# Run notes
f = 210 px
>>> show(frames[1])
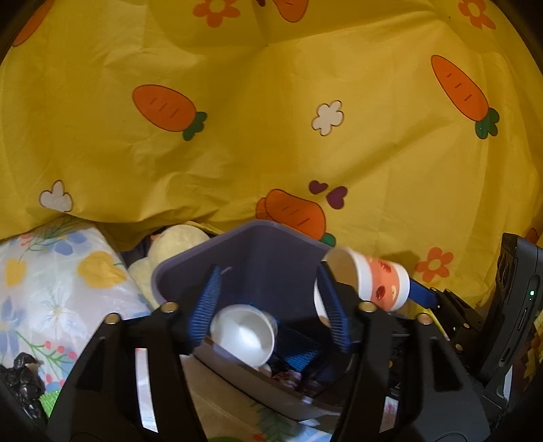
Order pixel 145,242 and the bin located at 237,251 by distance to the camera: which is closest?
the bin located at 237,251
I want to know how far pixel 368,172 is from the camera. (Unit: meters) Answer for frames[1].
0.336 metres, roughly.
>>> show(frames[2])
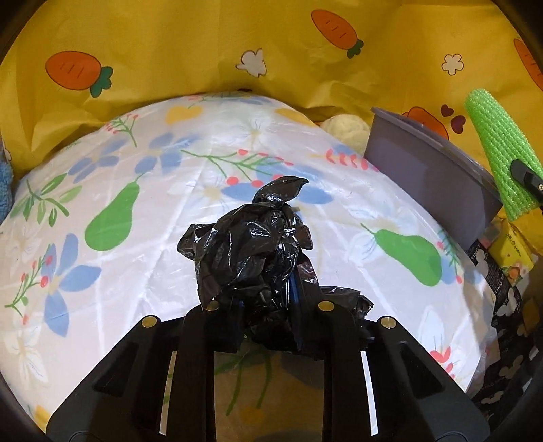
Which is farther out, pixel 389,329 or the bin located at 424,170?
It would be the bin located at 424,170.
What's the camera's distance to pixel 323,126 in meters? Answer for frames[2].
It's 0.403 metres away.
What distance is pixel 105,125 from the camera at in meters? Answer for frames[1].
Around 0.241 metres.
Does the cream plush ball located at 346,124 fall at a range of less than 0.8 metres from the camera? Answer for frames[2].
Yes
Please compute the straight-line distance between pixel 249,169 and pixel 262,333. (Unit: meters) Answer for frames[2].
Somewhere around 0.165 metres.
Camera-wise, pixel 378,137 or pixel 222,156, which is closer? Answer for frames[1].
That would be pixel 378,137.
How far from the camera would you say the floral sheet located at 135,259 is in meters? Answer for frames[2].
Around 0.135 metres.
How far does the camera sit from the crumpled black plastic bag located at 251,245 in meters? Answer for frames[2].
0.094 metres, roughly.
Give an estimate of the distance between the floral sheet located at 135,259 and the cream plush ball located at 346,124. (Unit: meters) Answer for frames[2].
My estimate is 0.409 metres.
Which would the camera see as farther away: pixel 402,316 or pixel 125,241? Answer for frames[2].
Pixel 125,241 lies farther out.
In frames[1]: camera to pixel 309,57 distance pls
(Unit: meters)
About 0.309 metres.
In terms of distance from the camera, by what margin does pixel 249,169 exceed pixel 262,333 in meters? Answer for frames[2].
I'd say 0.124 metres.
